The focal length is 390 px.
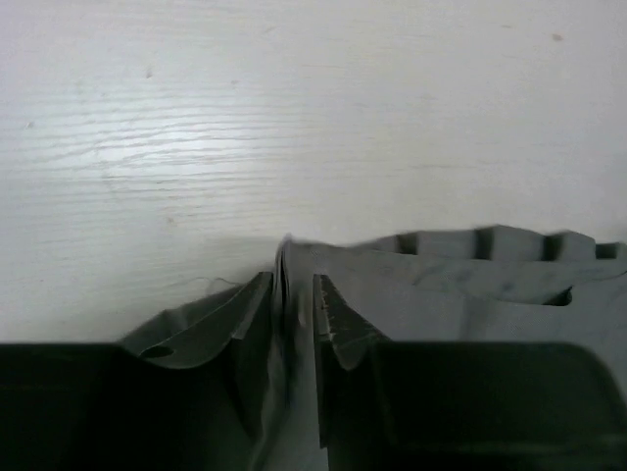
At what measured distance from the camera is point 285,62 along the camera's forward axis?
0.21 m

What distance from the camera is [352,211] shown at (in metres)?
0.22

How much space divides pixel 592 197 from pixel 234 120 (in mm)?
287

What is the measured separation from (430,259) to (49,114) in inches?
8.14

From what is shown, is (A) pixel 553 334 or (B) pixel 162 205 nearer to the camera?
(B) pixel 162 205

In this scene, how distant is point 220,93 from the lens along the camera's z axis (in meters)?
0.20

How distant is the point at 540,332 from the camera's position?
0.840 feet

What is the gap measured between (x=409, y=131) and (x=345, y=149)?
0.152 ft

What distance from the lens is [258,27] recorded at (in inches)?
7.95

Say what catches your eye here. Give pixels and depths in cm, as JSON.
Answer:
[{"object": "skirt", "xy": [470, 286], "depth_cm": 23.6}]

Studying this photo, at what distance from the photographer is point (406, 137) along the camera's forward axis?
0.773 feet

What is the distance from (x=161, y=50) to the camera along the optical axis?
7.23 inches

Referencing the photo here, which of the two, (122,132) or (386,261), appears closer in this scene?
(122,132)

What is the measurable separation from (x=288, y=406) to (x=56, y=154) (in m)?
0.16

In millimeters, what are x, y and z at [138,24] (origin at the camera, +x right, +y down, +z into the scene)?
(-79, -102, 180)

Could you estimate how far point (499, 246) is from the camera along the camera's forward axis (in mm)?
247

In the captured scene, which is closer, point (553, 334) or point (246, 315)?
point (246, 315)

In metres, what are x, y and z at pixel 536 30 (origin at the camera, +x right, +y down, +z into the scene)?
(0.168, -0.152, 0.278)
